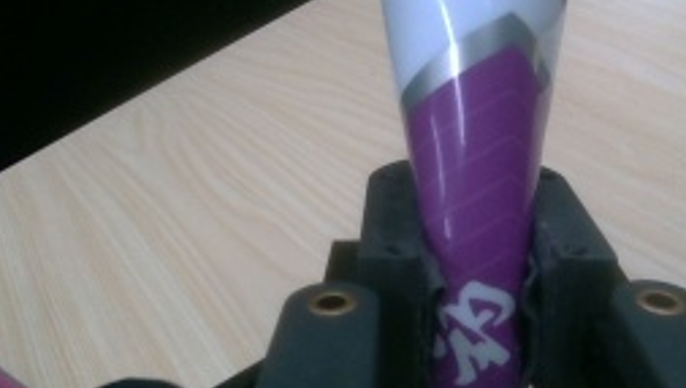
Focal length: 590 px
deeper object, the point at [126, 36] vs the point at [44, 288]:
the point at [126, 36]
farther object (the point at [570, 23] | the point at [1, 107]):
the point at [1, 107]
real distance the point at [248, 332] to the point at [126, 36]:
365 mm
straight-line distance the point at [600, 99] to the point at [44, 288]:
330 mm
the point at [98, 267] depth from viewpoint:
346 mm
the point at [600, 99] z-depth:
324 mm
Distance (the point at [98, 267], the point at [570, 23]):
335 mm
